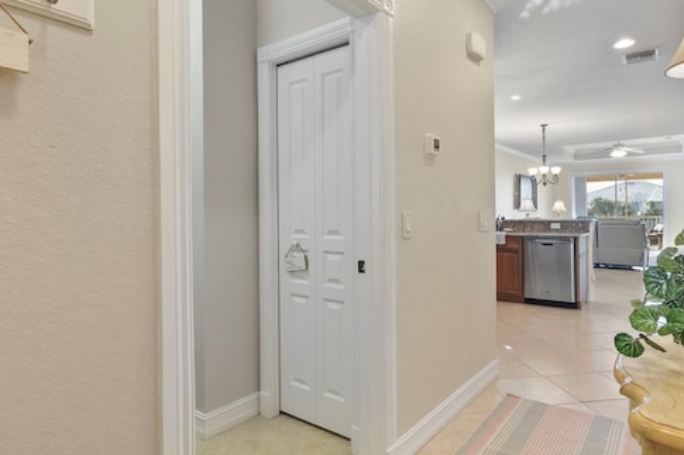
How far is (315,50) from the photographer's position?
7.12ft

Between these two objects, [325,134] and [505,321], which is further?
[505,321]

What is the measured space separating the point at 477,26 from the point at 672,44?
7.41 feet

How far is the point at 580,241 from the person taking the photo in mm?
4554

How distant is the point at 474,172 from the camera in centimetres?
251

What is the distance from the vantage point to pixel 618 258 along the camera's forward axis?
311 inches

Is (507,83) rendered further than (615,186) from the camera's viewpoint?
No

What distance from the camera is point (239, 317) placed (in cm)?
236

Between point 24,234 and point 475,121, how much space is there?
92.0 inches

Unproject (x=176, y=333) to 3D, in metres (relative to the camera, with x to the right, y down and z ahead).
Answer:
(-0.40, 0.26, 1.05)

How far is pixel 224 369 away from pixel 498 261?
394 cm

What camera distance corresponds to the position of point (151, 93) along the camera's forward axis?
1.01m

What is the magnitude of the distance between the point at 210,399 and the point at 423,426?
1.12 m

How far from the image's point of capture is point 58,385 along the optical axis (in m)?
0.89

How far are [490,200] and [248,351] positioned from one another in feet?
6.00

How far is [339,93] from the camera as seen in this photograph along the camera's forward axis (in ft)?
6.79

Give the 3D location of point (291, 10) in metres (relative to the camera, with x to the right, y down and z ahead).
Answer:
(-0.27, -1.20, 2.25)

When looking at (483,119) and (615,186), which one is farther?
(615,186)

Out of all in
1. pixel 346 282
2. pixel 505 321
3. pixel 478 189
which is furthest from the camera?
pixel 505 321

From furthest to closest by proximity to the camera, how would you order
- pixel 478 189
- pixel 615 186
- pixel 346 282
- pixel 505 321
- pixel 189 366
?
pixel 615 186 > pixel 505 321 > pixel 478 189 > pixel 346 282 > pixel 189 366

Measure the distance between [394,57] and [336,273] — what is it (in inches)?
43.4

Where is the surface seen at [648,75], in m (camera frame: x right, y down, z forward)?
(3.39, -1.69, 4.16)

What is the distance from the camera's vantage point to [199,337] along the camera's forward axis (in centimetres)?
219
